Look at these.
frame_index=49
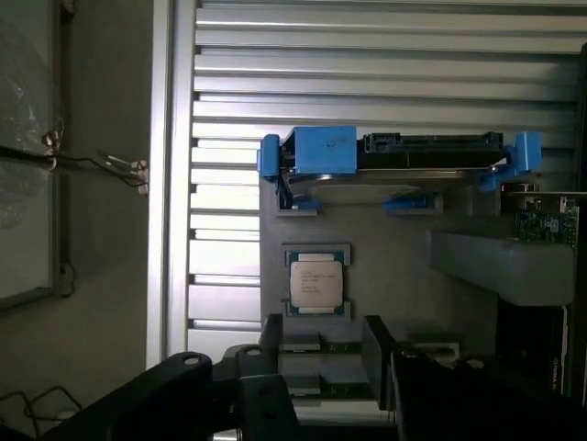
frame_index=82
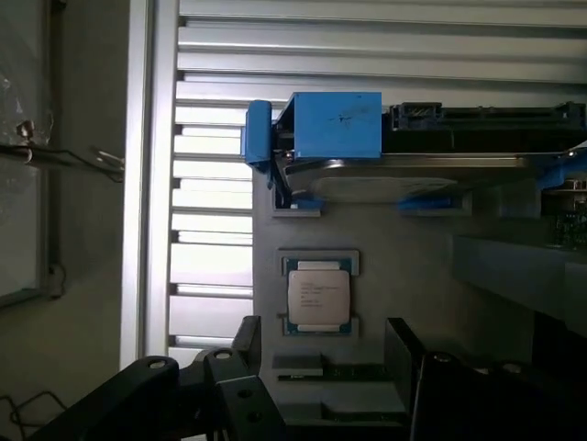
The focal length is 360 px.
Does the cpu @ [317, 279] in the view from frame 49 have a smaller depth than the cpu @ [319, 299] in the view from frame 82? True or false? false
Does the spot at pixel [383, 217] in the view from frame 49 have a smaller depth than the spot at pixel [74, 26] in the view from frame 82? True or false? true
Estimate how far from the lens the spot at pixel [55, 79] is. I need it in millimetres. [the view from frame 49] 1056 mm
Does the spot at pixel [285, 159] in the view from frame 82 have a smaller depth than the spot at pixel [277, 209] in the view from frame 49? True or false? true
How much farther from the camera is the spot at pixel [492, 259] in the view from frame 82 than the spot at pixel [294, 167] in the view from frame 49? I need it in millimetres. 48 mm
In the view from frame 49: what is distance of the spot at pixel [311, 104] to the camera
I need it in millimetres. 310 mm
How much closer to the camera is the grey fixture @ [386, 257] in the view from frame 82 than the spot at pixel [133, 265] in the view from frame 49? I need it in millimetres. 867 mm
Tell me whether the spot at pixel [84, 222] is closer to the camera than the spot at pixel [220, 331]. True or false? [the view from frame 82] false
